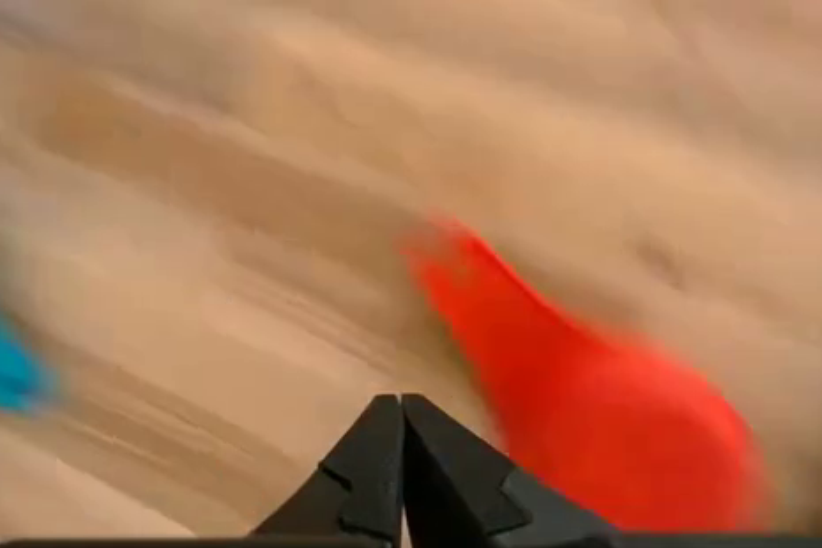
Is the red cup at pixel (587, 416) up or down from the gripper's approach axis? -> Go down.
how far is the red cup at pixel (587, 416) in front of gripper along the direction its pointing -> 9.3 cm or so.
